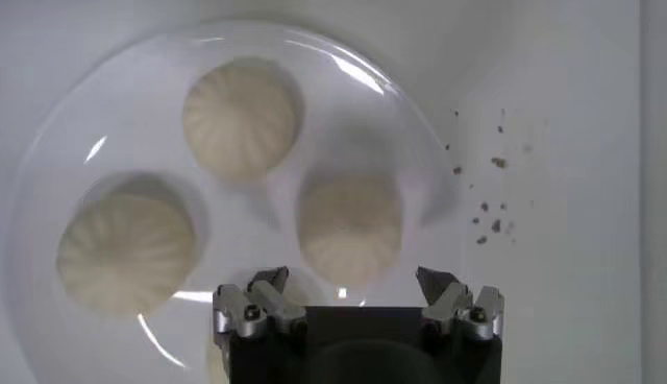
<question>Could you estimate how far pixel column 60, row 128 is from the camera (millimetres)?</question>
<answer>222 mm</answer>
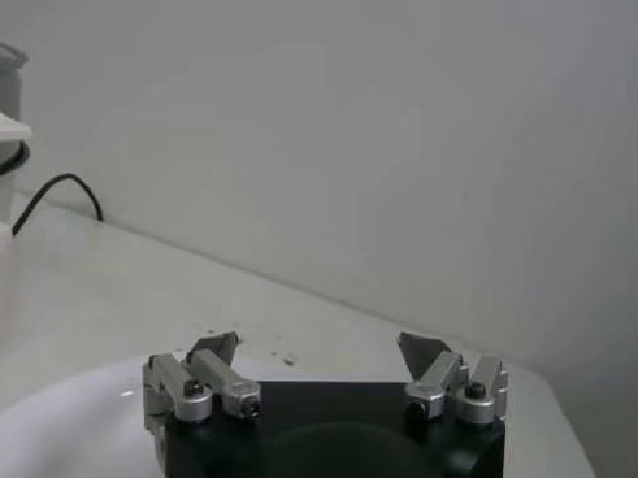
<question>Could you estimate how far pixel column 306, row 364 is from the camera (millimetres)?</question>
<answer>418 mm</answer>
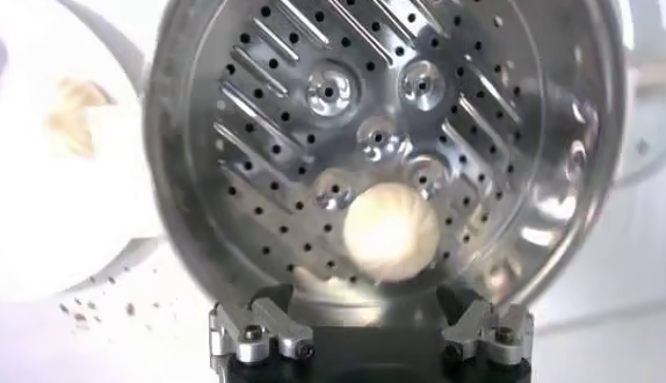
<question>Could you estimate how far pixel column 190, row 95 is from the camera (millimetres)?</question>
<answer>257 mm</answer>
